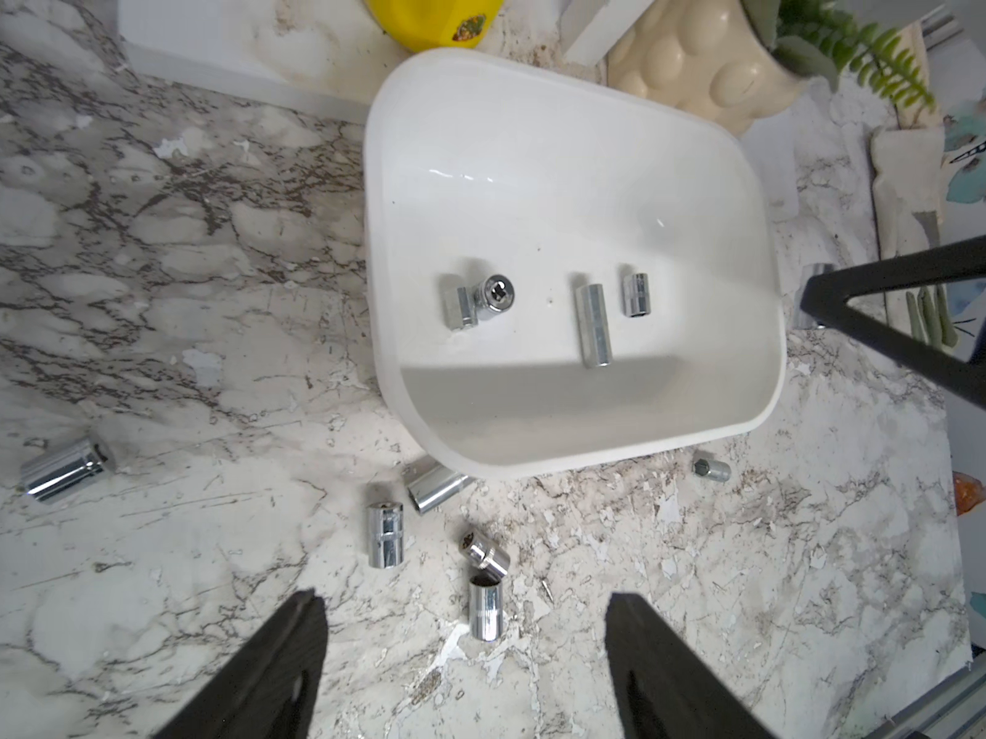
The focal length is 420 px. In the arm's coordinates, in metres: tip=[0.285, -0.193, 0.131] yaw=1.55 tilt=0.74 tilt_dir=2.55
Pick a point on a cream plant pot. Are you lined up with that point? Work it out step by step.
Cream plant pot: pixel (690, 60)
Where the gripper would land if lowered straight down: (354, 517)
Offset right in the picture ≈ 0.154 m
Offset up in the picture ≈ 0.225 m
Picture right, in the arm's axes = (cos(yaw), sin(yaw)) = (cos(1.55), sin(1.55)) = (0.021, 1.000)
Picture up, in the arm's axes = (-sin(yaw), cos(yaw)) = (-1.000, 0.021)
Move = offset right × picture right + offset up × picture up = 0.154 × (0.021, 1.000) + 0.225 × (-1.000, 0.021) = (-0.222, 0.159) m
Goal = tip + move = (0.285, -0.193) + (-0.222, 0.159) = (0.063, -0.034) m
Distance to move = √((-0.222)² + 0.159²) = 0.273 m
Lined up (within 0.02 m)? 0.273 ≥ 0.02, so no
